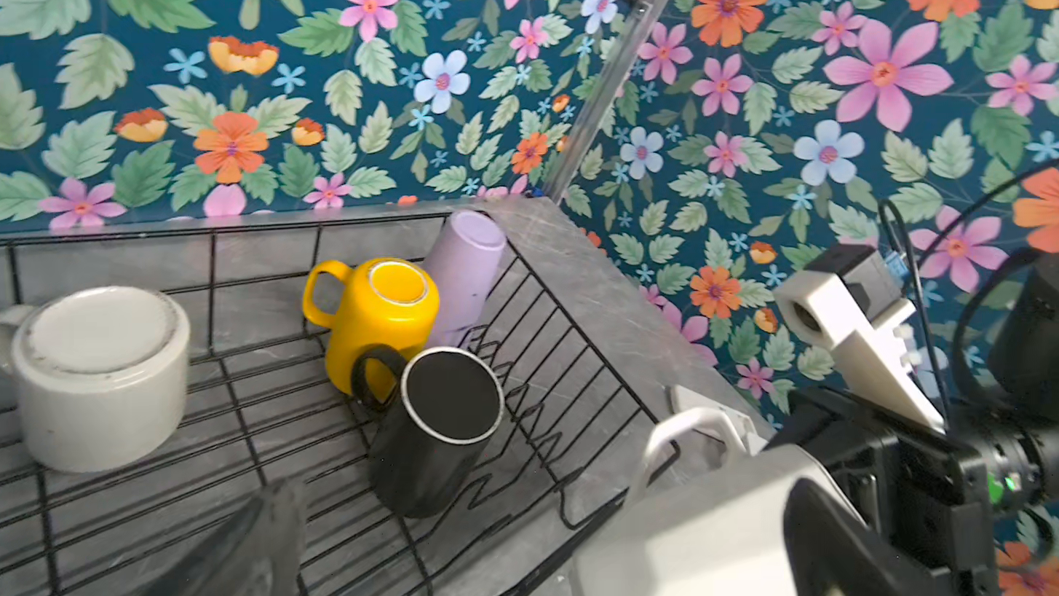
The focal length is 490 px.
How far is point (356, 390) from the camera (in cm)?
40.3
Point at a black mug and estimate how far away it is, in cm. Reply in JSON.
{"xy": [436, 431], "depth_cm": 33.3}
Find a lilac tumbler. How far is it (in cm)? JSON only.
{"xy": [465, 255], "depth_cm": 46.2}
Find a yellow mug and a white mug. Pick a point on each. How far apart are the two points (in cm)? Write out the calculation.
Yellow mug: pixel (387, 310), depth: about 39.3 cm
White mug: pixel (91, 353), depth: about 28.9 cm
Offset in the image plane: about 14.2 cm
Depth offset = 39.3 - 28.9 = 10.4 cm
Straight-line distance = sqrt(offset in the image plane^2 + depth offset^2) = sqrt(14.2^2 + 10.4^2) = 17.6 cm
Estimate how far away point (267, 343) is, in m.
0.462
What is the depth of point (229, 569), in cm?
6.8
